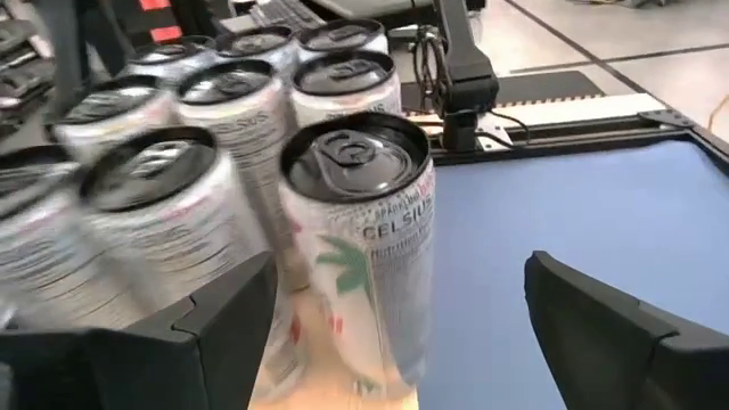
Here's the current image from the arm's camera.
For this image, determine the depth of point column 586, row 311.
a. 7.8 centimetres b. 16.1 centimetres c. 3.7 centimetres
a
For this image, determine the depth of point column 76, row 137.
a. 36.4 centimetres b. 12.3 centimetres c. 17.7 centimetres d. 25.4 centimetres
c
For this image, determine the depth of point column 204, row 49.
a. 171.9 centimetres b. 46.1 centimetres c. 89.0 centimetres d. 23.9 centimetres
d
For this image, determine the depth of point column 448, row 76.
a. 54.9 centimetres b. 16.2 centimetres c. 8.8 centimetres d. 29.9 centimetres
a
For this image, determine the depth of point column 322, row 171.
a. 144.1 centimetres b. 30.3 centimetres c. 13.9 centimetres d. 66.1 centimetres
c
For this image, determine the depth of point column 284, row 65.
a. 13.7 centimetres b. 22.2 centimetres
b
